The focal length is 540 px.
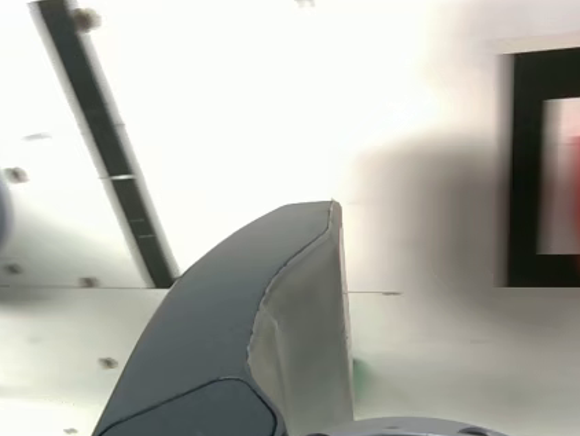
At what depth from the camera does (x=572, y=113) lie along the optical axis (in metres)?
0.199

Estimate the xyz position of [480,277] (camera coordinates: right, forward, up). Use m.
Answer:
(0.090, 0.246, -0.028)

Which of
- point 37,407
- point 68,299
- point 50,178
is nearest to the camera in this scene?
point 50,178

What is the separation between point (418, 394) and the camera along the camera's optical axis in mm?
294

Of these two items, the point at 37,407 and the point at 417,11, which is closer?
the point at 417,11

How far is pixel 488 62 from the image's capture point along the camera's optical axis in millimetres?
200

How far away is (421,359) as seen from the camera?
11.07 inches

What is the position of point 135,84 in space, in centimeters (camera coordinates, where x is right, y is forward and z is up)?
(-6.7, 24.6, 5.8)

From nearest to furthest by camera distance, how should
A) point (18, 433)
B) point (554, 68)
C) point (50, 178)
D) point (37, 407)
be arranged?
point (554, 68) → point (50, 178) → point (37, 407) → point (18, 433)

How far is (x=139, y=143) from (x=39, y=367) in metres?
0.209

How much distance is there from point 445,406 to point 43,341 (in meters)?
0.262

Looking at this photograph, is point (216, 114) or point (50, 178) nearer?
point (216, 114)

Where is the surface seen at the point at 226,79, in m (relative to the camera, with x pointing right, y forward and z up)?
(-0.026, 0.233, 0.058)

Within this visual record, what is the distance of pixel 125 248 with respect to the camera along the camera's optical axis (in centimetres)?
29.8

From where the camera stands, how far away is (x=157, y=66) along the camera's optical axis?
23.9 cm

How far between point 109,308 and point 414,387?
18.6 centimetres

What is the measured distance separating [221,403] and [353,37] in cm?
17.0

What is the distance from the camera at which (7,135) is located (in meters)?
0.281

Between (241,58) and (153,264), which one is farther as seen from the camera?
(153,264)

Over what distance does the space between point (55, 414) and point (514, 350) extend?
0.333 meters

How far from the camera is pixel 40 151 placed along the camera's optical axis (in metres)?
0.281

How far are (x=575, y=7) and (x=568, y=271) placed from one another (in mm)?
112

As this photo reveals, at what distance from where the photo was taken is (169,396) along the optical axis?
0.075 metres
